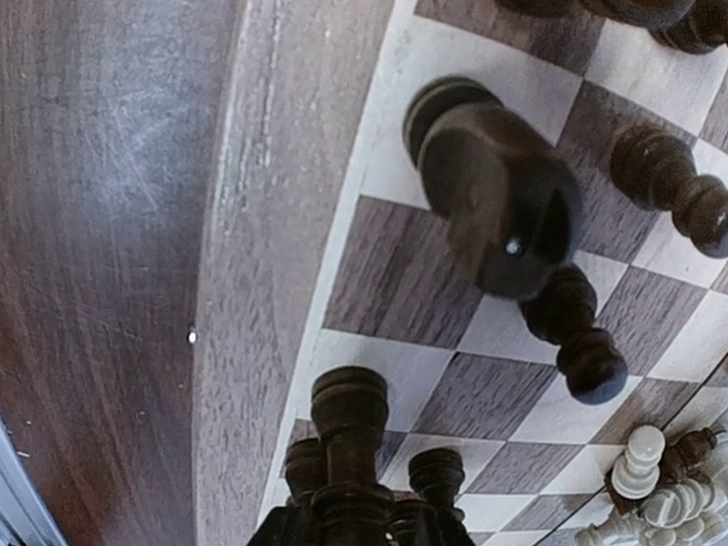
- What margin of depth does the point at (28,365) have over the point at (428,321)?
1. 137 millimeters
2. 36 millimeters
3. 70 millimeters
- 2. 36 millimeters
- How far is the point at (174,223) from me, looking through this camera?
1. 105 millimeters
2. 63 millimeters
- 1. 105 millimeters
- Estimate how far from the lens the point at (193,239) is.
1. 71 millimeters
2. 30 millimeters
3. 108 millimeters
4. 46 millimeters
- 3. 108 millimeters
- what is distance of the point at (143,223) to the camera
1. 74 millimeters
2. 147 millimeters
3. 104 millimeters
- 3. 104 millimeters
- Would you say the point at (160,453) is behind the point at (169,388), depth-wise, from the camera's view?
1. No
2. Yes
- 2. Yes
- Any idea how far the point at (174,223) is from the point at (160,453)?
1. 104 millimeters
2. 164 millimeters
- 1. 104 millimeters
